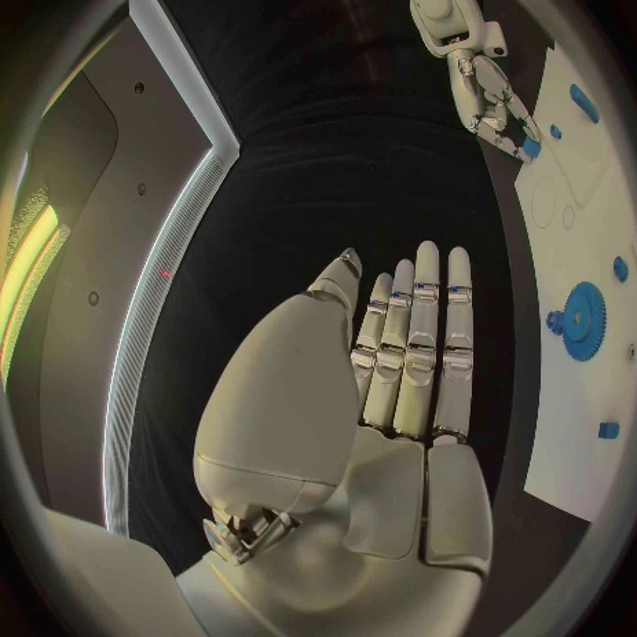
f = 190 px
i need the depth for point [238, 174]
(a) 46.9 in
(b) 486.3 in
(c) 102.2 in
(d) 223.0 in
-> a
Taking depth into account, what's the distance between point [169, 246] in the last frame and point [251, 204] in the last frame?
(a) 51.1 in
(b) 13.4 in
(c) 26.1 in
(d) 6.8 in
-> c
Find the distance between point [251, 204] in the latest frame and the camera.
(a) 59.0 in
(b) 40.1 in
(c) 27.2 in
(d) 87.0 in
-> b
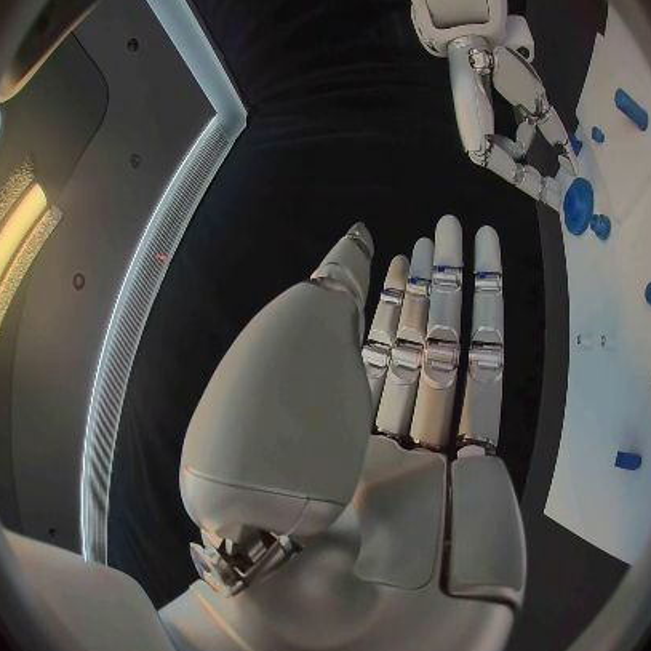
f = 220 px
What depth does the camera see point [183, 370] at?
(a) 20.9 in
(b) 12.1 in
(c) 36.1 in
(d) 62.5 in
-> c
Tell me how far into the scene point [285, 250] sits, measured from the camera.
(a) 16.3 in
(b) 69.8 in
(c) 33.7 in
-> c
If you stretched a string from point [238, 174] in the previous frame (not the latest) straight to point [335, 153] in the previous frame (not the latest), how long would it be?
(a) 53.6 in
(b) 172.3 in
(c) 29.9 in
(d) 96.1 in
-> c
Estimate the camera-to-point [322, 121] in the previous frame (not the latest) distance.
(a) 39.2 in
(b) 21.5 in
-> a
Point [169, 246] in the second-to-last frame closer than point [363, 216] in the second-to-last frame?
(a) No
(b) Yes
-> a
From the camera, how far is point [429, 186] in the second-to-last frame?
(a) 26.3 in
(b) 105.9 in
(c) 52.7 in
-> a
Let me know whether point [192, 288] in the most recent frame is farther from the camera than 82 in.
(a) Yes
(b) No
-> b
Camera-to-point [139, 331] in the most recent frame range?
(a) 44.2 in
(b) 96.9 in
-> a
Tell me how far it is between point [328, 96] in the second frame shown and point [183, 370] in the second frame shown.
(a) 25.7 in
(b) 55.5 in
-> b
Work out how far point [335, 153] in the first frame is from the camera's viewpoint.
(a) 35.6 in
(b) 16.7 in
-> a
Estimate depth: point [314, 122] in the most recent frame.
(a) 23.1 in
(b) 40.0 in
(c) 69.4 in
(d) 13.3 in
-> b
